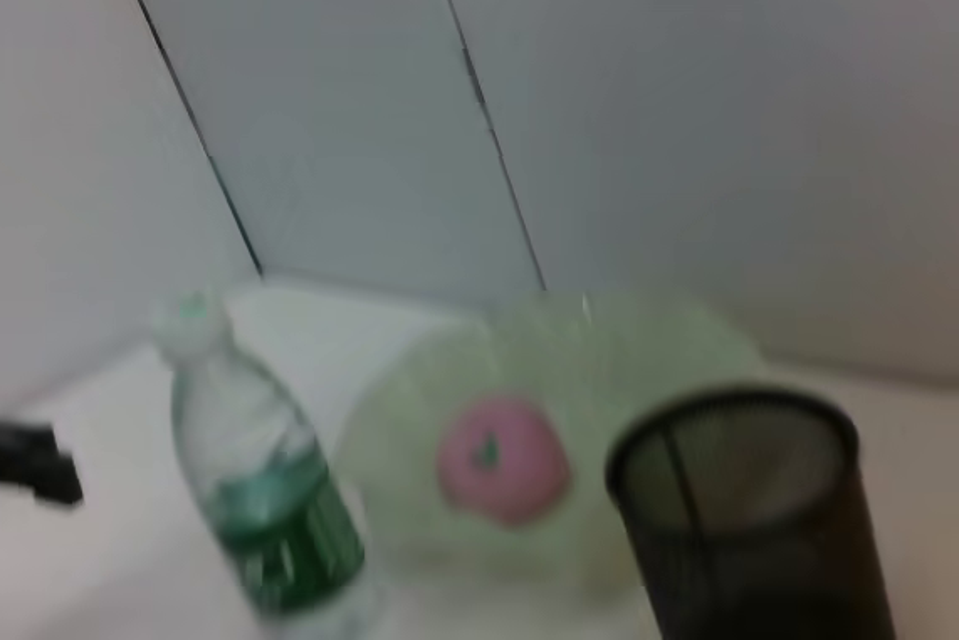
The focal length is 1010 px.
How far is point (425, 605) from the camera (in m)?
0.479
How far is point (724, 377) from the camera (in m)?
0.512
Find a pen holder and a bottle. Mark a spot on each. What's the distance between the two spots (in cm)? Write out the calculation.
Pen holder: at (749, 508), depth ≈ 38.7 cm
Bottle: at (262, 508), depth ≈ 43.7 cm
Gap across the image ≈ 19.3 cm
Depth gap = 43.7 − 38.7 = 5.0 cm
Total distance = √(gap across the image² + depth gap²) = √(19.3² + 5.0²) = 19.9 cm
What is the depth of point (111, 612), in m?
0.556
